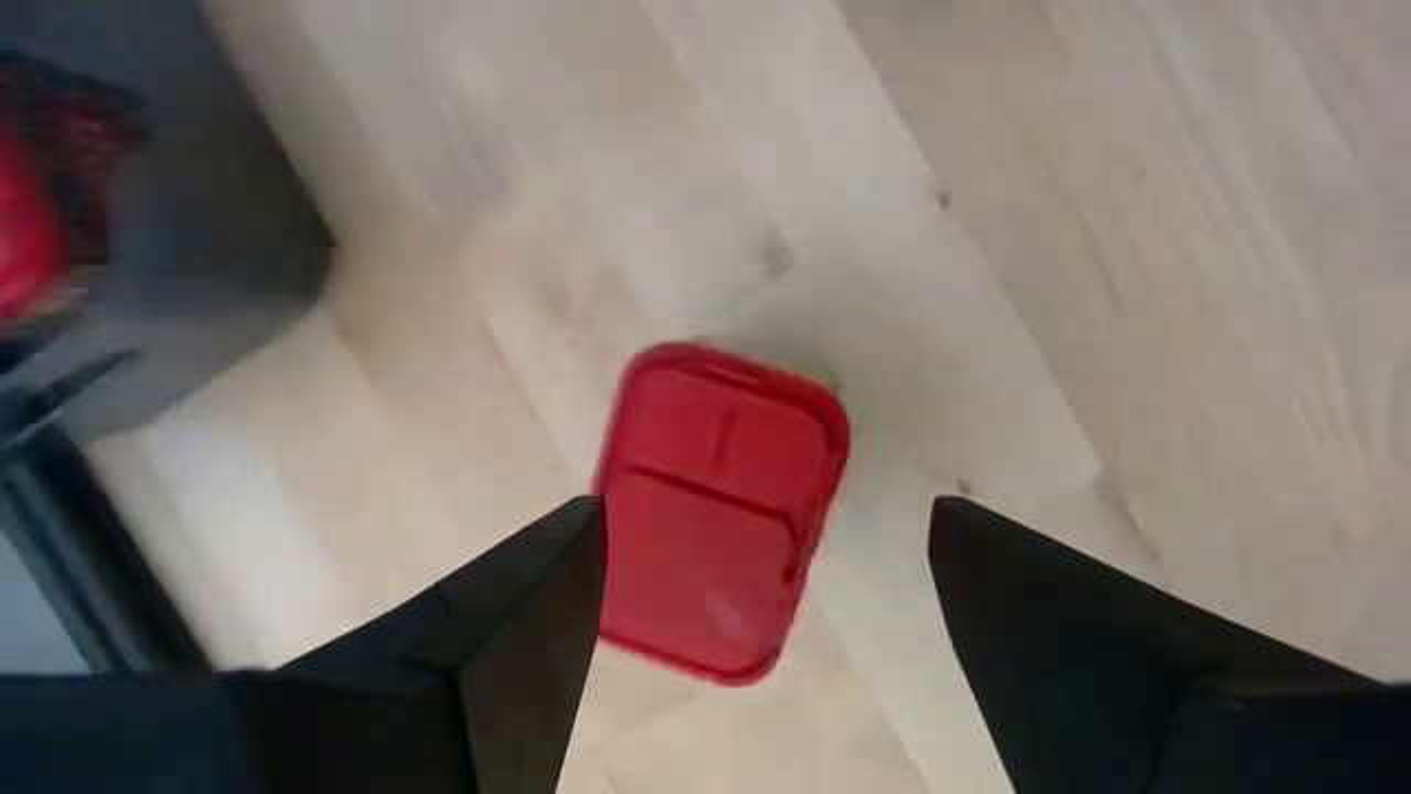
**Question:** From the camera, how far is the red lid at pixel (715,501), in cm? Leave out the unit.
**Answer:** 14.1

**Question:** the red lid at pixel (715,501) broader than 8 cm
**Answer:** no

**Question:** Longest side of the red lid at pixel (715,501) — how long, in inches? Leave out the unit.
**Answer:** 2.5

